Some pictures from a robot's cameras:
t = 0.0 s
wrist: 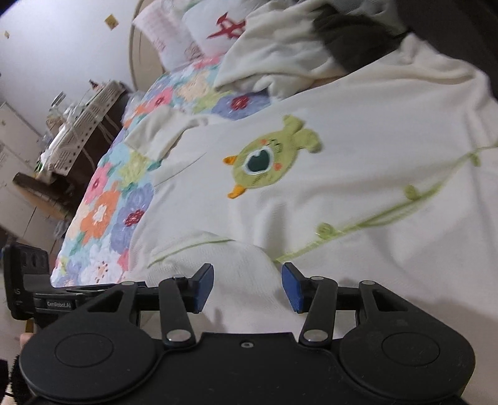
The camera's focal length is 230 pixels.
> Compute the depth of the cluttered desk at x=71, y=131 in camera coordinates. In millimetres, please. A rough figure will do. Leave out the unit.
942
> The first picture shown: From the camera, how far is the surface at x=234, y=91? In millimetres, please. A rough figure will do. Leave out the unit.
456
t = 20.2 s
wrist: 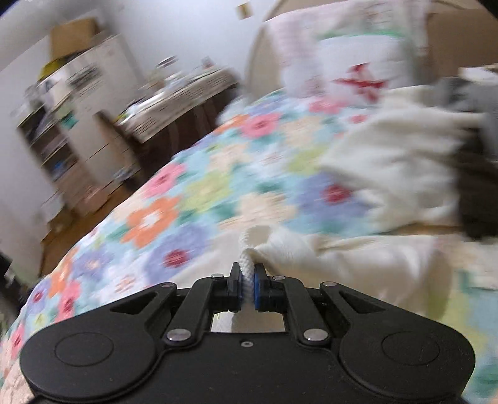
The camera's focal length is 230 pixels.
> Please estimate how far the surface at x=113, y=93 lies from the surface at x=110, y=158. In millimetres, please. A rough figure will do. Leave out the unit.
807
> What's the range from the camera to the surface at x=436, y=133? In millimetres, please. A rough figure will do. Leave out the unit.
257
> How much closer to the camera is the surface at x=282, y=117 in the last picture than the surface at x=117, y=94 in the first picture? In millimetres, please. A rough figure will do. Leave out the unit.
463
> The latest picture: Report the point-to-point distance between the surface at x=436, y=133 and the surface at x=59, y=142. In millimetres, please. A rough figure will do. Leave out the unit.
3232
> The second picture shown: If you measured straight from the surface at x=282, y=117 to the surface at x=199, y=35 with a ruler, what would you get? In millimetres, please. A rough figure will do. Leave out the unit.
1059
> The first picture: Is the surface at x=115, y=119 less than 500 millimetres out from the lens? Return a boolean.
False
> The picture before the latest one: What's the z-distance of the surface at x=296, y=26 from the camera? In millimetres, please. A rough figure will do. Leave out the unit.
341
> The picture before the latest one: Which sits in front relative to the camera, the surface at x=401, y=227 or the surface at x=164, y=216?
surface at x=401, y=227
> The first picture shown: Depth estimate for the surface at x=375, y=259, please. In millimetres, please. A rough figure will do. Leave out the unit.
172
